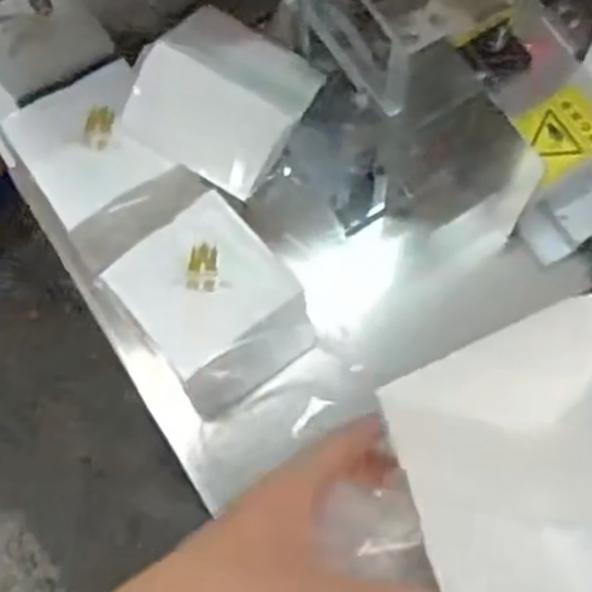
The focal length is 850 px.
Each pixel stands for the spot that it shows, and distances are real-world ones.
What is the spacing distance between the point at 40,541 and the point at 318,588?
3.769 feet

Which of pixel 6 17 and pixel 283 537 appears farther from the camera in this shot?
pixel 6 17

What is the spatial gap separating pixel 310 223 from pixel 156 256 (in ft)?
0.513

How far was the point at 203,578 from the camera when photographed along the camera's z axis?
0.385m

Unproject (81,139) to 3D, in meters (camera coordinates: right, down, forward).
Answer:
(-0.175, -0.128, 0.700)

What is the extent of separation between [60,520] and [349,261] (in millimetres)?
925

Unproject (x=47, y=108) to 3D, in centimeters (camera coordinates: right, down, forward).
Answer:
(-20.1, -15.2, 69.5)

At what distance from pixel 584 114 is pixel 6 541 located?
122.4 centimetres

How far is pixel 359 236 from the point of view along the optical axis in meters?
0.756

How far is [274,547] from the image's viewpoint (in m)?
0.395

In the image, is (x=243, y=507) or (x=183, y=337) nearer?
(x=243, y=507)

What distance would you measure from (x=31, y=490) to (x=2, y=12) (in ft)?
3.150

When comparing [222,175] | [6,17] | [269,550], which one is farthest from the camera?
[222,175]

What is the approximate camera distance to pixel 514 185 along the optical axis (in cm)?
73.7

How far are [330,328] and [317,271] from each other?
5.3 cm

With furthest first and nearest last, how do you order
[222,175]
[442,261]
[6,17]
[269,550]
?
[442,261] → [222,175] → [6,17] → [269,550]

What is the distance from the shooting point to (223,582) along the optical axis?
1.267 ft

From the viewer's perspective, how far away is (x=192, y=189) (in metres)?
0.694

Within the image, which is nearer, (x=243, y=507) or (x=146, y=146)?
(x=243, y=507)

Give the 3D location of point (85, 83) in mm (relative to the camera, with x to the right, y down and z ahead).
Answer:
(-172, -174, 701)

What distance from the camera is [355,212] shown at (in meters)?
0.751

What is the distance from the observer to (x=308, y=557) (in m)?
0.398

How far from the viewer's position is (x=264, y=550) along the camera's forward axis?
1.293 ft
